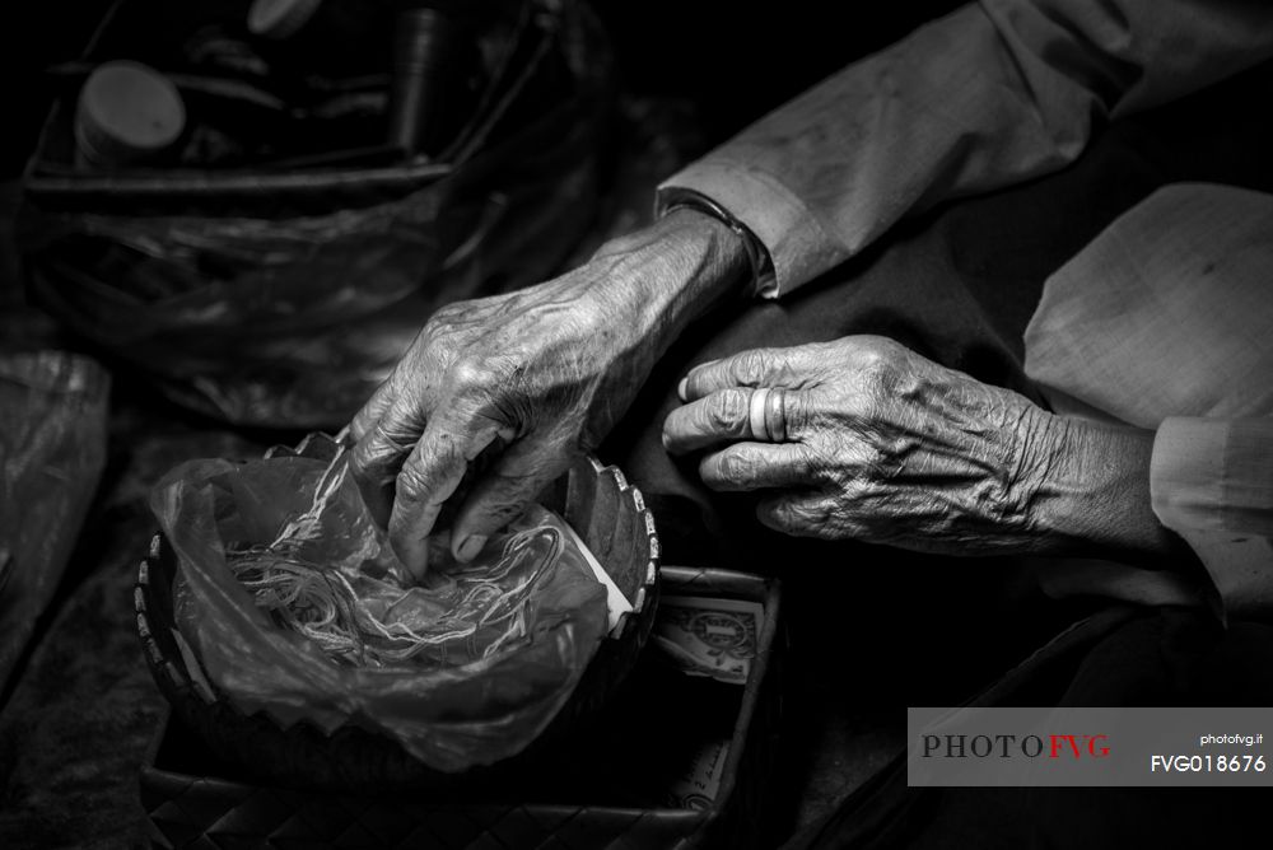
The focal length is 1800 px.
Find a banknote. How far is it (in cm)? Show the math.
Location: (709, 635)
Edges: (654, 621), (758, 647)
Apparent size = √((758 − 654)² + (647 − 621)²) = 107 px
Real size ≈ 4.7 cm
Depth = focal length × real size / apparent size = 1800 × 4.7 / 107 = 79.1 cm
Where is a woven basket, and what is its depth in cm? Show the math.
Location: (371, 750)
Edges: (187, 723), (657, 578)
Apparent size = √((657 − 187)² + (723 − 578)²) = 492 px
Real size ≈ 18.6 cm
Depth = focal length × real size / apparent size = 1800 × 18.6 / 492 = 68.0 cm
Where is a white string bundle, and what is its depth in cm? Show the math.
Location: (372, 633)
Edges: (234, 574), (525, 605)
Apparent size = √((525 − 234)² + (605 − 574)²) = 293 px
Real size ≈ 12.1 cm
Depth = focal length × real size / apparent size = 1800 × 12.1 / 293 = 74.3 cm
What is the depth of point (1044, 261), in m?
0.835
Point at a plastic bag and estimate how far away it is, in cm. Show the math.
Location: (392, 694)
Edges: (152, 507), (572, 690)
Apparent size = √((572 − 152)² + (690 − 507)²) = 458 px
Real size ≈ 17.2 cm
Depth = focal length × real size / apparent size = 1800 × 17.2 / 458 = 67.6 cm
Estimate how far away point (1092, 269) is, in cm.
80.4
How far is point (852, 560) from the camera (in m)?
0.814
